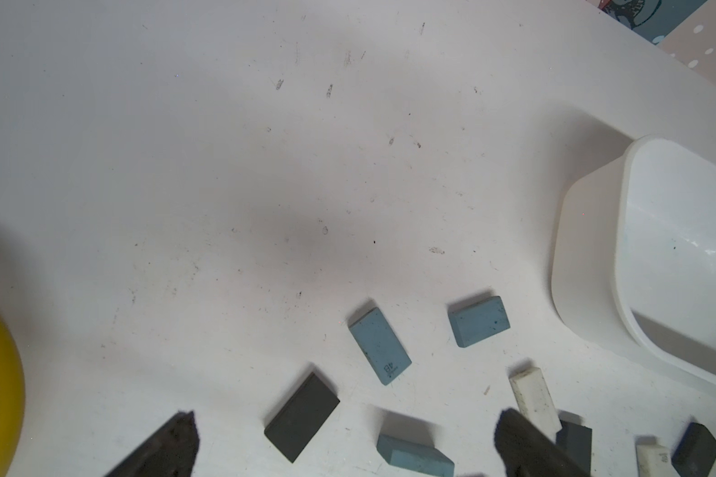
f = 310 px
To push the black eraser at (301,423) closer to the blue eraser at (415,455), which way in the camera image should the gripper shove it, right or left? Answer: right
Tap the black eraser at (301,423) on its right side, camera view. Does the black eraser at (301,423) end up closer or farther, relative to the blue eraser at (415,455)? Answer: farther
